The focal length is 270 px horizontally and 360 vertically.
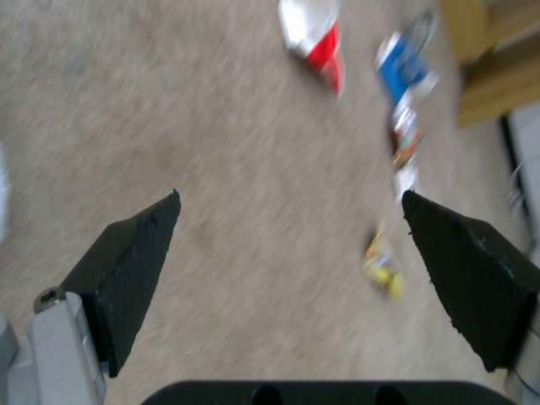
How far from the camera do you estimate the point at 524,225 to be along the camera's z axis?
4.712 ft

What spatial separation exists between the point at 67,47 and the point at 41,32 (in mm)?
17

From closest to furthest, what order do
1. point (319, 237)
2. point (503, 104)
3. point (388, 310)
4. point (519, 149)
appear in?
point (319, 237) → point (388, 310) → point (503, 104) → point (519, 149)

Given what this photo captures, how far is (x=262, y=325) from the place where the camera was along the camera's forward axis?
0.314 metres

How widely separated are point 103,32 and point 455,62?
1083 millimetres

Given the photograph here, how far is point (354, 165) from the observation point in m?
0.470

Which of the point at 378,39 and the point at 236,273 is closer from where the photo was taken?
the point at 236,273

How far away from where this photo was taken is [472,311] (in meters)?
0.091

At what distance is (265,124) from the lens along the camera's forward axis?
348mm

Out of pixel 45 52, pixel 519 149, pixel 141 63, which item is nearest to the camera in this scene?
pixel 45 52

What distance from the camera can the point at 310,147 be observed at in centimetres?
40.1

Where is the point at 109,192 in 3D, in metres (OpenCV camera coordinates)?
(-0.136, -0.006, 0.229)

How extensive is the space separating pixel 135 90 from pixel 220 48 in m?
0.110

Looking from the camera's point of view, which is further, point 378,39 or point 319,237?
point 378,39

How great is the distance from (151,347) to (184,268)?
0.192 feet

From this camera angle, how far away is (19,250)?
189 mm

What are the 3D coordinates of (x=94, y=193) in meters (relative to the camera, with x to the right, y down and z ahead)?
(-0.145, -0.005, 0.221)

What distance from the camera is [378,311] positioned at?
47.2 centimetres

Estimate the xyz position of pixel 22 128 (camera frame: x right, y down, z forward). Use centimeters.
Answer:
(-18.1, -4.0, 19.7)

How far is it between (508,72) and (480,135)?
245 millimetres

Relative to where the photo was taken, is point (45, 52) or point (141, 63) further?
point (141, 63)

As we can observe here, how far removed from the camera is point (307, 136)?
0.399 metres

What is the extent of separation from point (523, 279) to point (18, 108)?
0.290 meters
